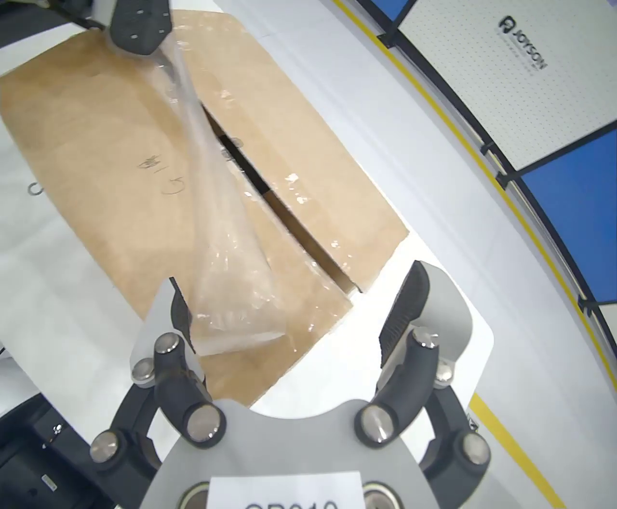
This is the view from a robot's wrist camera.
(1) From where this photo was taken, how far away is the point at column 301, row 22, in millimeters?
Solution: The camera is 1469 mm from the point at column 301, row 22.
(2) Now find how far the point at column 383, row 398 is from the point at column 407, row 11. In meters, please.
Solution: Around 2.46 m.
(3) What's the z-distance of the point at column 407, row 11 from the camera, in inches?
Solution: Estimated at 60 in.
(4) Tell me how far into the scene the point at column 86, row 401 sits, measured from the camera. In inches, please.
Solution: About 10 in.
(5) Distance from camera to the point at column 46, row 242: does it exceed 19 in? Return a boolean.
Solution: false
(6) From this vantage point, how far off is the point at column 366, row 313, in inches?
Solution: 16 in.
